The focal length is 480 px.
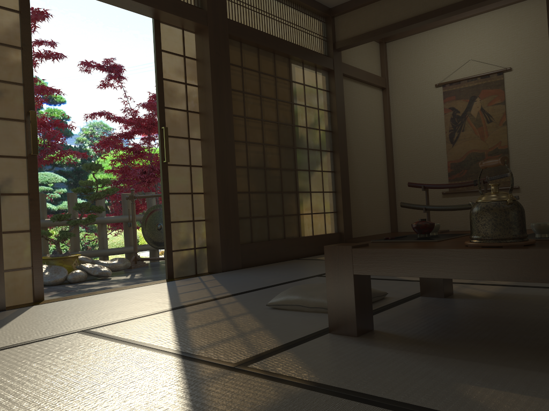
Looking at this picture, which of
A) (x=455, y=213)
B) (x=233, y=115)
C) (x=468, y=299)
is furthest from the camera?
(x=455, y=213)

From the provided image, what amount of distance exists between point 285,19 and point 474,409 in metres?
4.92

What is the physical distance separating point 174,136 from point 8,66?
1383mm

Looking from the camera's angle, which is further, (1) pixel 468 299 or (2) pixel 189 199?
(2) pixel 189 199

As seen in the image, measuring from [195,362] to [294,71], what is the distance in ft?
14.2

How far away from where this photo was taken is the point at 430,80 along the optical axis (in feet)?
21.4

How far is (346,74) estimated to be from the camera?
6.07 m

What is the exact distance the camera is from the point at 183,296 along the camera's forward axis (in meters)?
3.03

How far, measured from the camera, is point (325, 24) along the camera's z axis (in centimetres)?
591

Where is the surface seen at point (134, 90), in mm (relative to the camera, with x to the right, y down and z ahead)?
(-3095, -2539, 10497)

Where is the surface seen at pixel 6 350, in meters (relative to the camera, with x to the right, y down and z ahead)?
(-1.08, 0.59, 1.92)

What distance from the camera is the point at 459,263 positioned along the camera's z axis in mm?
1554

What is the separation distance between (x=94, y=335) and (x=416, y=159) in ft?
18.1

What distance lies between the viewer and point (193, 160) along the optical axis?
4336 millimetres

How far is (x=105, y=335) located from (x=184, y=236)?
215 cm

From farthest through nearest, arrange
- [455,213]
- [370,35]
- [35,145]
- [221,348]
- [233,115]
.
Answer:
[455,213] > [370,35] > [233,115] > [35,145] > [221,348]

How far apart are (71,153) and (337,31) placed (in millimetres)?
3910

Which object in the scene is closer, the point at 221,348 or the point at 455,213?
the point at 221,348

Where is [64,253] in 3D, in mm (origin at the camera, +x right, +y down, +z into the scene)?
(-2369, 546, 5353)

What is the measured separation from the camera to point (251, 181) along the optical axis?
474 centimetres

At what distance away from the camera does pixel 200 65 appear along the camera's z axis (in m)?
4.37

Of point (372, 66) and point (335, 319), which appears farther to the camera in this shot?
point (372, 66)

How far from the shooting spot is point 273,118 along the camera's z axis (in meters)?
5.05
